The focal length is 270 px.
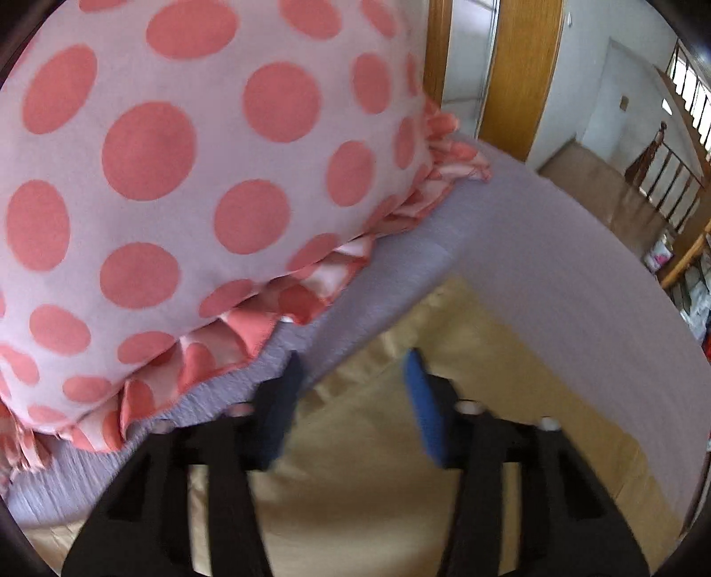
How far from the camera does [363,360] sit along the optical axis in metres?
0.13

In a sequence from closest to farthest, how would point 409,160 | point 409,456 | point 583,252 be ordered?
1. point 409,456
2. point 409,160
3. point 583,252

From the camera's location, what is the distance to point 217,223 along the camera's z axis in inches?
3.24

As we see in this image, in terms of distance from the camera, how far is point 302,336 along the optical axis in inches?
5.42

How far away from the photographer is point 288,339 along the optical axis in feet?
0.45

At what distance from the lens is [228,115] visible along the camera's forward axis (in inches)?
2.56

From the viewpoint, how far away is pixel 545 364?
0.409 ft

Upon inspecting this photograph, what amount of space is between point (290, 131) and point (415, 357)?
10.0 centimetres

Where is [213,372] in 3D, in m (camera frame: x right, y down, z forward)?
(-0.072, 0.043, 0.122)

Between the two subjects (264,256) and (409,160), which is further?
(409,160)

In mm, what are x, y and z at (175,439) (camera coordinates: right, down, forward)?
(-54, 45, 60)

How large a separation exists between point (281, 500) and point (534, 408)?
0.426 feet

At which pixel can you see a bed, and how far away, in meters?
(511, 231), 0.185 meters

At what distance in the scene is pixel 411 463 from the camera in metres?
0.10

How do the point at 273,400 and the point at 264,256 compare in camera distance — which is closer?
the point at 273,400

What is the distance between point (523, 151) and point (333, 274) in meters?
1.42

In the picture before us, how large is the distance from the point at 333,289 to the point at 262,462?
10.1 cm

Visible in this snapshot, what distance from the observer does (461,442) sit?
0.218 feet
